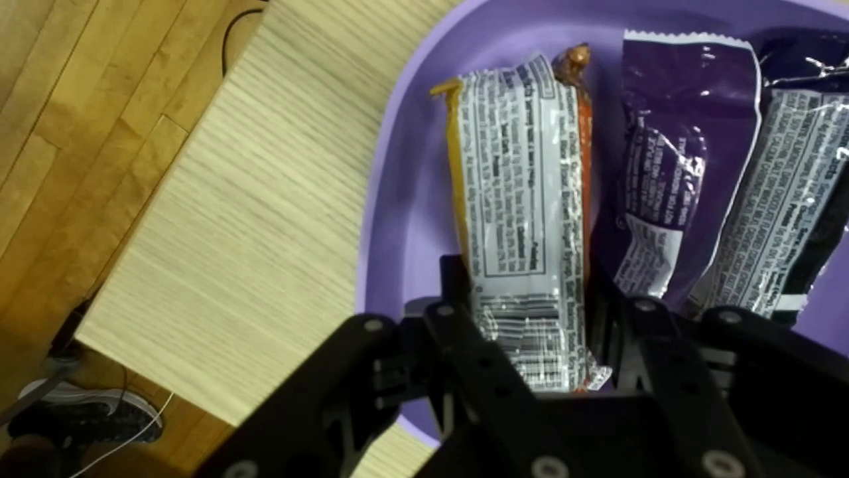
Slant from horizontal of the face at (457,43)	68 degrees
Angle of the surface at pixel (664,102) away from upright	68 degrees
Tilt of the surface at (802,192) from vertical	77 degrees
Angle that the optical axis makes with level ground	69 degrees
